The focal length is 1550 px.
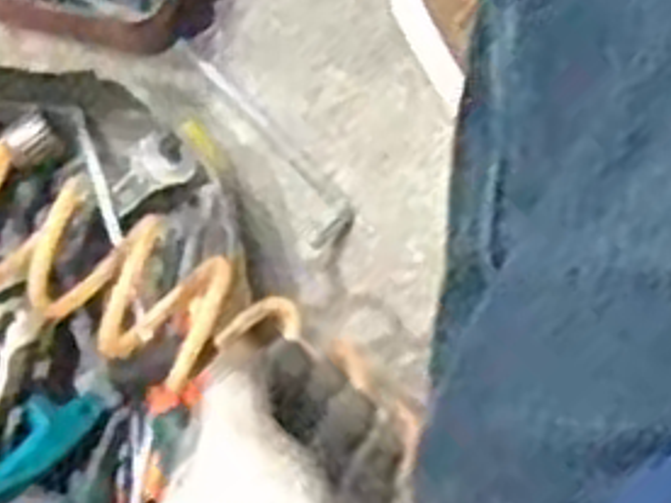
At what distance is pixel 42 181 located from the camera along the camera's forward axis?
2.727ft

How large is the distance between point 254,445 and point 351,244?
0.972 ft

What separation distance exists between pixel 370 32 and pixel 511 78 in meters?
0.45

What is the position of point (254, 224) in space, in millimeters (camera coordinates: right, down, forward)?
(-45, -15, 857)

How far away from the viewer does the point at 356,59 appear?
0.88 m

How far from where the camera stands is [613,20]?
40.7 cm

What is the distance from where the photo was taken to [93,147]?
2.774 feet

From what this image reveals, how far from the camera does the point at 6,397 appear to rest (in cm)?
80.3

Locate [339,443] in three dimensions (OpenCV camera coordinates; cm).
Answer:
(0.1, 7.9, 64.6)

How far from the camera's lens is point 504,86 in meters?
0.44

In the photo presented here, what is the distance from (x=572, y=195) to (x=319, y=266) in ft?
1.47

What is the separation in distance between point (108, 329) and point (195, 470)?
0.17m

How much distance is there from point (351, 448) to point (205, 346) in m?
0.12

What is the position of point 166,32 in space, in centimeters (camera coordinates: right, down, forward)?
(-9.4, -12.2, 85.5)

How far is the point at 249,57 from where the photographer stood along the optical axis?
2.876 feet

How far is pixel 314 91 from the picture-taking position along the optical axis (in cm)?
87.7

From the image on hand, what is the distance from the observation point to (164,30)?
85.1 cm
